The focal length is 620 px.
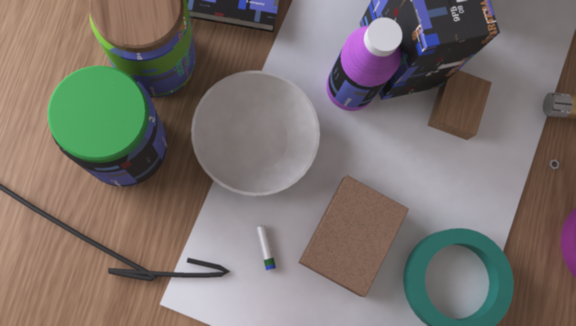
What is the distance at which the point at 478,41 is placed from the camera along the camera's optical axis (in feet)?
1.752

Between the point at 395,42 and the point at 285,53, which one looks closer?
the point at 395,42

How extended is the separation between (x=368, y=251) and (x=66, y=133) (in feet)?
0.991

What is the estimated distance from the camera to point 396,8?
0.560 metres

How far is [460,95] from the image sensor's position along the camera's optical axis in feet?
2.128

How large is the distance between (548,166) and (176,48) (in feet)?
1.371

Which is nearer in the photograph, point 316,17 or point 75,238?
point 75,238

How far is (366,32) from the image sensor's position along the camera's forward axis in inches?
20.66

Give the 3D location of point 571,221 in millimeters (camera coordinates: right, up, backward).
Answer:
(299, -62, -651)

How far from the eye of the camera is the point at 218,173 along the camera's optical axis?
2.012 ft

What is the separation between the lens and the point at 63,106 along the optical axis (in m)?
0.501

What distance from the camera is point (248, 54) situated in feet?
2.182

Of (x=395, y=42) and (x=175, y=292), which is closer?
(x=395, y=42)

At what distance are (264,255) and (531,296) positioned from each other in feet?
0.933

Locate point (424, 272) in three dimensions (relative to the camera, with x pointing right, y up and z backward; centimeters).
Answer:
(13.6, -10.9, -61.4)

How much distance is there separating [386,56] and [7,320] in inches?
17.16

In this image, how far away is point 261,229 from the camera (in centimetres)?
62.0
